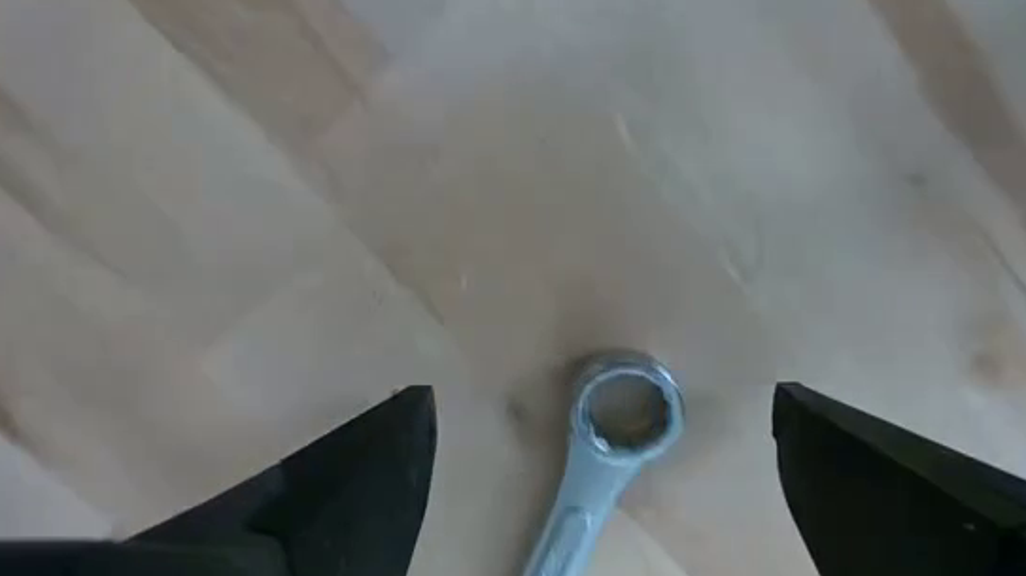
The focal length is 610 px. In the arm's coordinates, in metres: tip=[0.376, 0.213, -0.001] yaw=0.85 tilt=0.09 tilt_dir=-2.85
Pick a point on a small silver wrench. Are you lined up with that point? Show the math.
Small silver wrench: pixel (592, 482)
Where the gripper would land: (604, 387)
Error right in the picture ≈ -0.002 m
Error up in the picture ≈ -0.022 m
Picture right, in the arm's axes = (cos(yaw), sin(yaw)) = (cos(0.85), sin(0.85)) = (0.660, 0.751)
Picture up, in the arm's axes = (-sin(yaw), cos(yaw)) = (-0.751, 0.660)
Move = error right * picture right + error up * picture up = -0.002 * (0.660, 0.751) + (-0.022) * (-0.751, 0.660) = (0.015, -0.016) m
New position = tip + move = (0.376, 0.213) + (0.015, -0.016) = (0.391, 0.197) m
Length of the move = sqrt(0.015^2 + (-0.016)^2) = 0.022 m
Lined up (within 0.02 m)? 0.022 >= 0.02, so no
